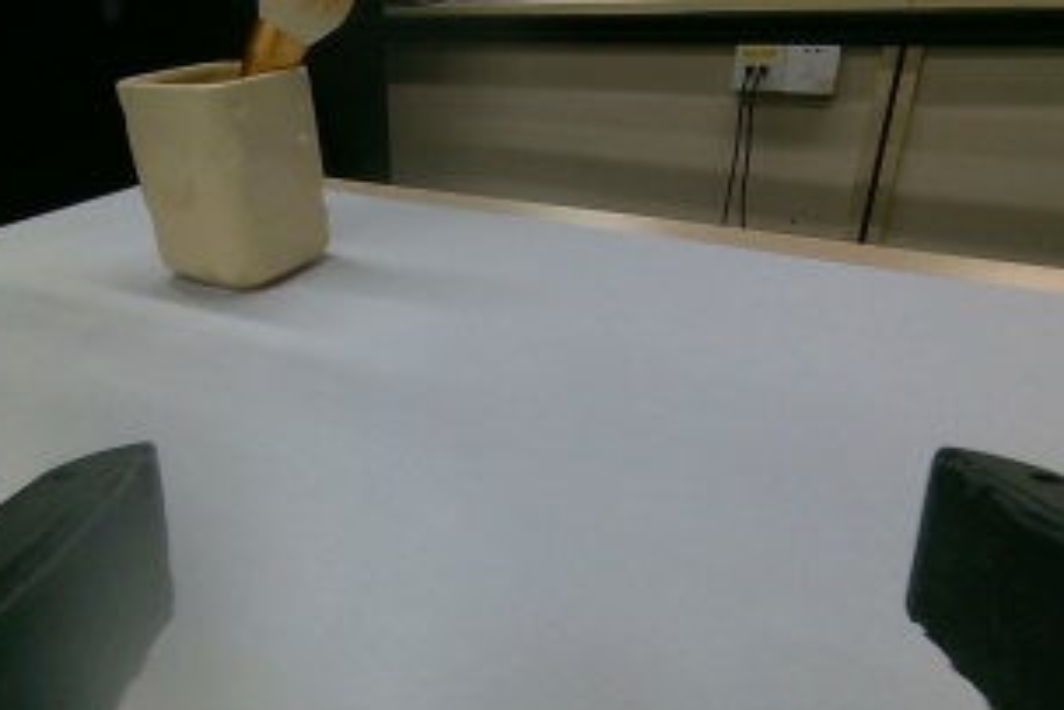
Question: Say the depth of the cup.
Answer: About 14.8 inches.

Question: Give me the width of the cup, please.
Answer: About 3.8 inches.

